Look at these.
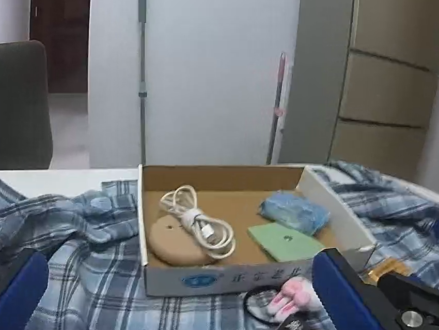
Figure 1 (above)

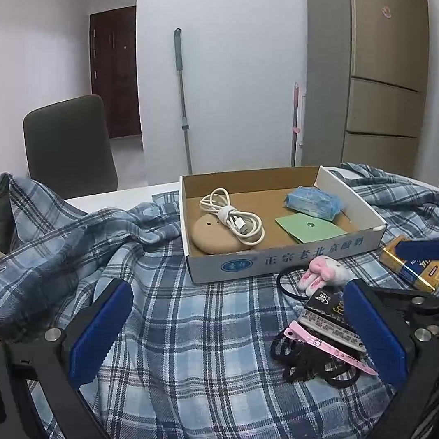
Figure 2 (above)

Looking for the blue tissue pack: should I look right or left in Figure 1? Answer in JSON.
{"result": "right"}
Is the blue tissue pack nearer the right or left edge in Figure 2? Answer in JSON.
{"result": "right"}
